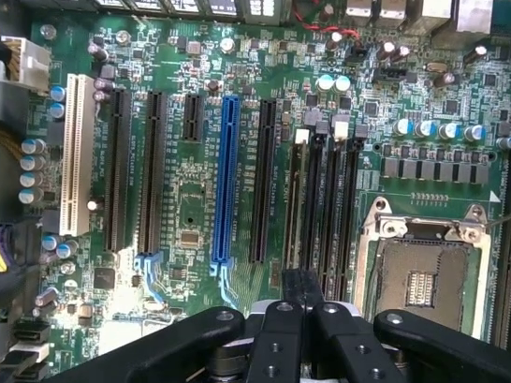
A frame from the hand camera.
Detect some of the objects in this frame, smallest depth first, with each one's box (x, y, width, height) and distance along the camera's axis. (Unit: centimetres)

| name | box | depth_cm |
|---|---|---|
| white power connector | [0, 36, 51, 58] | 18.6 |
| white expansion slot | [60, 74, 35, 162] | 19.0 |
| black expansion slot | [335, 138, 29, 164] | 19.6 |
| black expansion slot | [299, 134, 27, 136] | 19.7 |
| black expansion slot | [103, 90, 29, 162] | 19.8 |
| black expansion slot | [138, 91, 30, 163] | 19.8 |
| black expansion slot | [182, 94, 22, 48] | 20.1 |
| black expansion slot | [249, 99, 27, 163] | 20.2 |
| blue expansion slot | [211, 96, 29, 179] | 20.4 |
| black expansion slot | [318, 142, 25, 158] | 20.7 |
| black expansion slot | [283, 142, 25, 127] | 20.8 |

